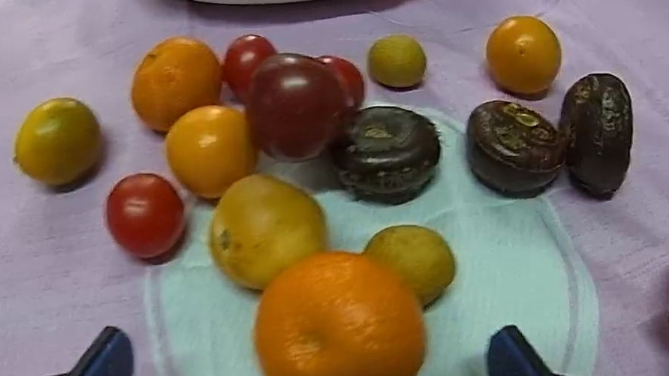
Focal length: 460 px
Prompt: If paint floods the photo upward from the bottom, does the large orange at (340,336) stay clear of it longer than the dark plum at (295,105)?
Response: No

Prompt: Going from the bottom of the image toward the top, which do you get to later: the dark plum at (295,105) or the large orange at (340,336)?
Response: The dark plum

